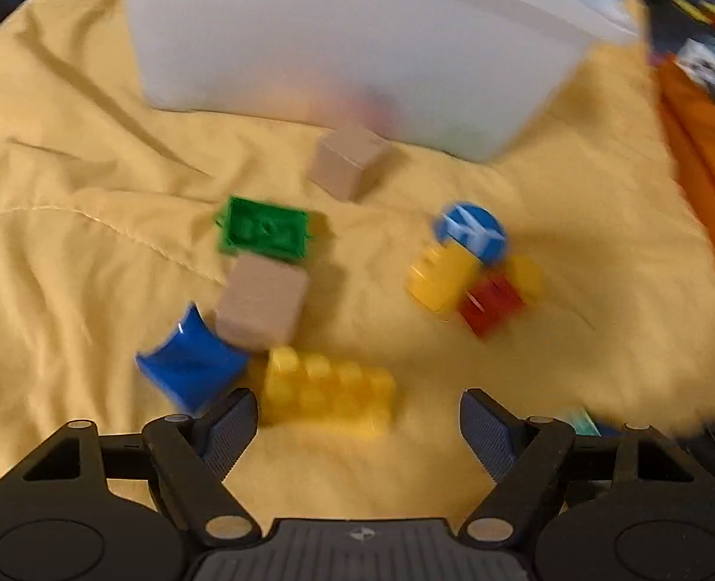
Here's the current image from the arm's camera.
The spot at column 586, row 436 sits 89 mm from the camera.
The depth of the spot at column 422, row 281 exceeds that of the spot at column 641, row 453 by 114 mm.
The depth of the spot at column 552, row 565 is 48 mm.
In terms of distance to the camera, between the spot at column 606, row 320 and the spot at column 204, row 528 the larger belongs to the spot at column 606, row 320.
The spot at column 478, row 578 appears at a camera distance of 48 mm.
